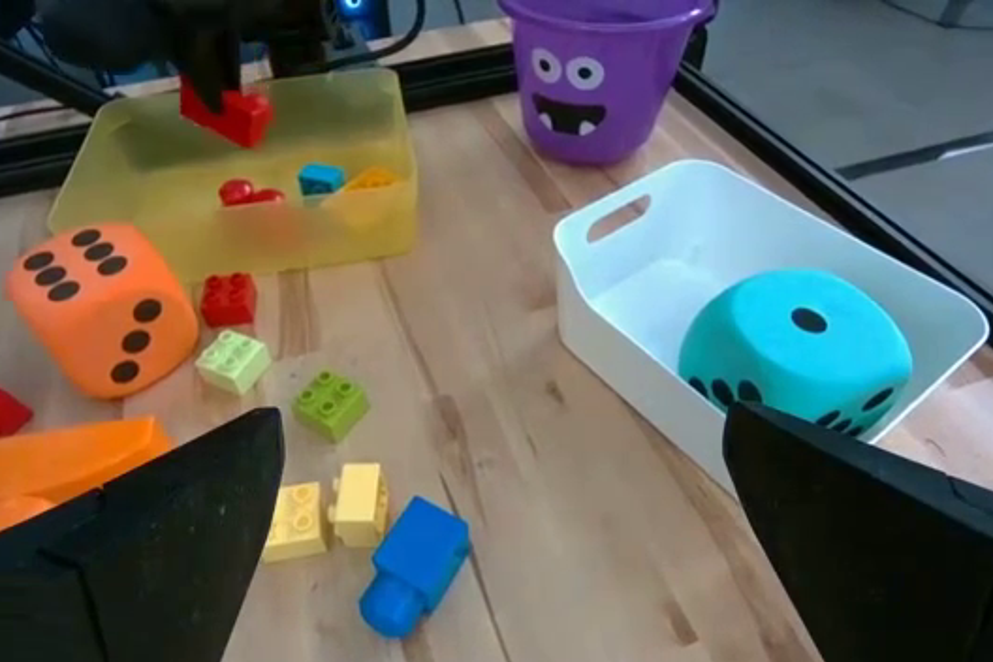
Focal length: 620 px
If this photo were printed on thin paper and held up to a light, would the small blue block located at (420, 555) look to the left or right of the teal die located at (792, 345) when seen from the front?
left
Would it be false to say the small blue block located at (420, 555) is to the left of the teal die located at (792, 345) from the camera's view?
no
Which direction, left or right, would you tug the white tray located at (721, 232) to get it nearer the middle of the image?
left
Suppose the image is a map with north at the top. Is the teal die located at (792, 345) north of the small blue block located at (420, 555)?
yes
Where would you grab the white tray located at (721, 232), its left or right side, to pull it out toward the nearest side edge of the image?
right
